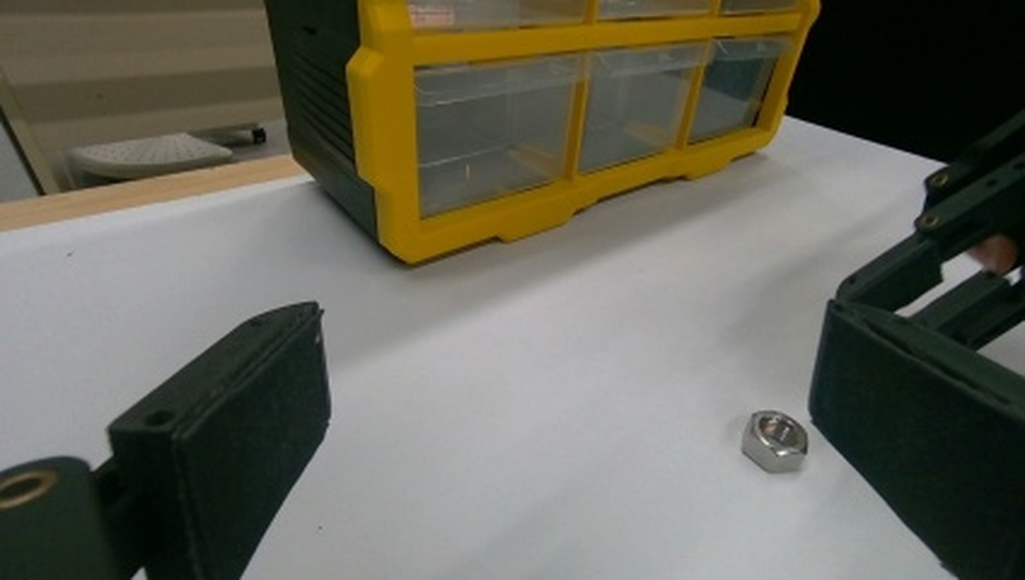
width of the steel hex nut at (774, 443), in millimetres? 23 mm
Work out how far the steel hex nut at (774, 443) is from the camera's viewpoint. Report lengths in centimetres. 19.7 cm
